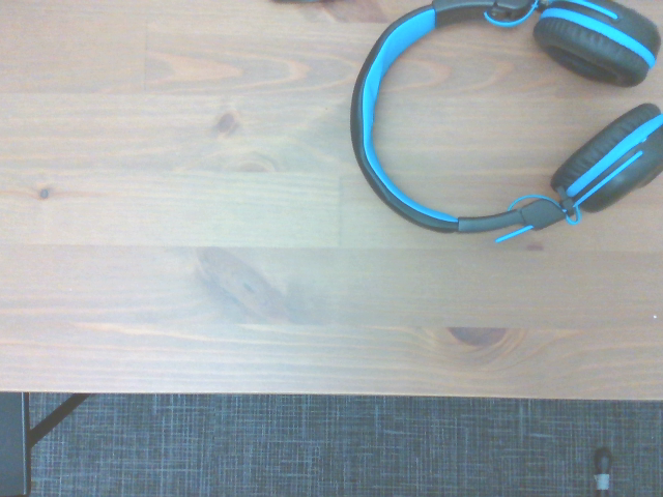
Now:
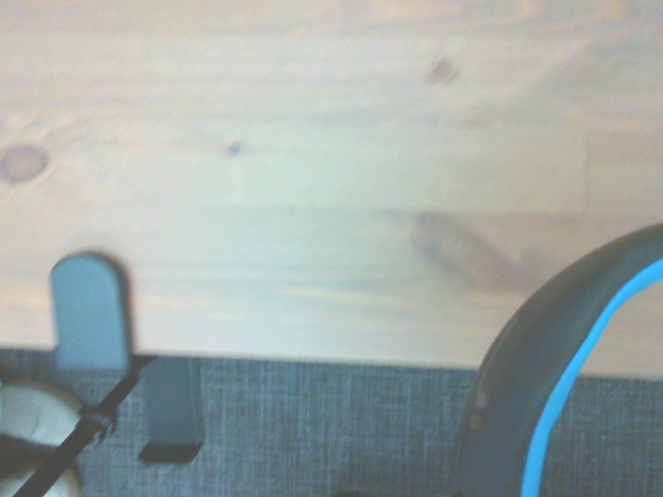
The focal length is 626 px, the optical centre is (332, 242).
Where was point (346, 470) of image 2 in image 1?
out of view
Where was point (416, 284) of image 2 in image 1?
[199, 317]
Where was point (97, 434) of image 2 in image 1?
out of view
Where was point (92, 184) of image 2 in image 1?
out of view
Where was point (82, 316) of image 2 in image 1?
out of view
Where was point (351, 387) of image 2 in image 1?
[254, 453]
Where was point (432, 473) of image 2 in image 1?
out of view
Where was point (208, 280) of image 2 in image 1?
[13, 319]
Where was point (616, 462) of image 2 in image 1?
out of view
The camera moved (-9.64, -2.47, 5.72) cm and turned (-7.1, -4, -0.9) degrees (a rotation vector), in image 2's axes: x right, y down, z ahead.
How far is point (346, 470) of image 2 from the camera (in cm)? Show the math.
In image 1: out of view, so can't triangulate
Depth ≈ 111.3 cm
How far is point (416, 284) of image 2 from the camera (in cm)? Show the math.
In image 1: (199, 317)
Lens distortion: small
Without the rotation = (199, 317) rotated by (7.1, 4, 0.9) degrees = (244, 237)
Disparity in x = 244 − 416 = -172 px
Pixels from centre = 244 − 332 = -88 px
Depth = (focal length × move right − pixels from centre × move ahead) / disparity = (626 × (-9.64) − (-88) × 5.72) / (-172) = (-6034.64 − (-503.36)) / (-172) = -5531.28 / (-172) = 32.2 cm
